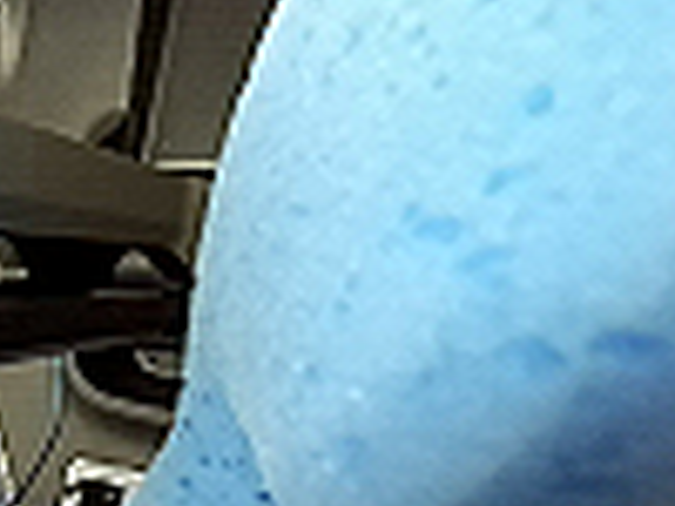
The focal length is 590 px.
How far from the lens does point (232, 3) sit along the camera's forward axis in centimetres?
50.7

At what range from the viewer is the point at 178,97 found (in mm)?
502

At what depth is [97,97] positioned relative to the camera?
0.485 m

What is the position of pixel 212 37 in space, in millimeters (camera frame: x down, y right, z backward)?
(-188, -109, -504)

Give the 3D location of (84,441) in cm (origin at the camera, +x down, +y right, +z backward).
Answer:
(15.2, -20.3, -44.9)

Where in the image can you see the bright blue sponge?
[523, 246]

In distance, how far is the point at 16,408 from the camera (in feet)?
1.531

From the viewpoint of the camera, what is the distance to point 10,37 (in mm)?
515

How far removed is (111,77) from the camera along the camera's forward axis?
1.592ft

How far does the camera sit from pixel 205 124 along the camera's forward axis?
493 mm

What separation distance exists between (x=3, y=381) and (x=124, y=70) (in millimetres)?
286

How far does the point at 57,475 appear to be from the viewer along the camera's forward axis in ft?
1.479
